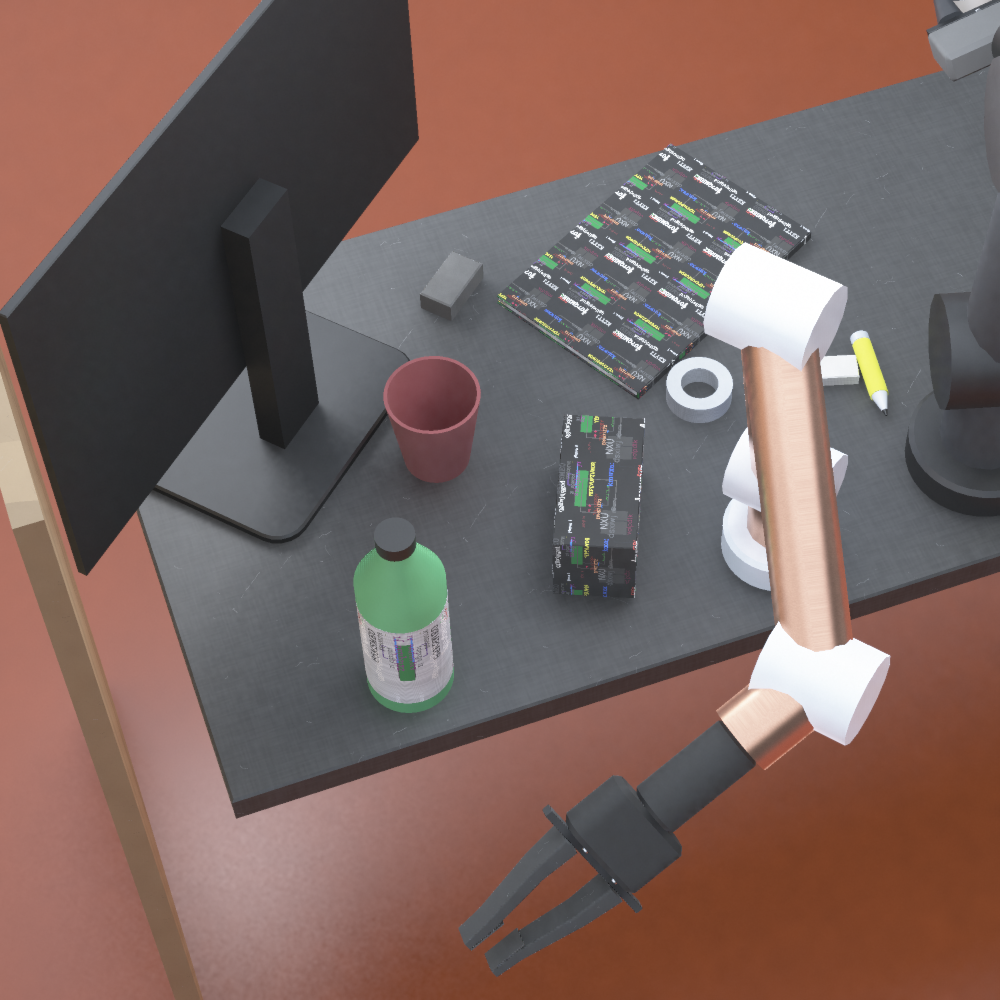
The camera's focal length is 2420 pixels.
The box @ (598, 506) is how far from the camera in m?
1.9 meters
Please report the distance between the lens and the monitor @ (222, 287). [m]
1.9 meters
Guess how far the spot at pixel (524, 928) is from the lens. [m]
1.7 meters
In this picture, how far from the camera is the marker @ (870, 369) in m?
2.1 meters
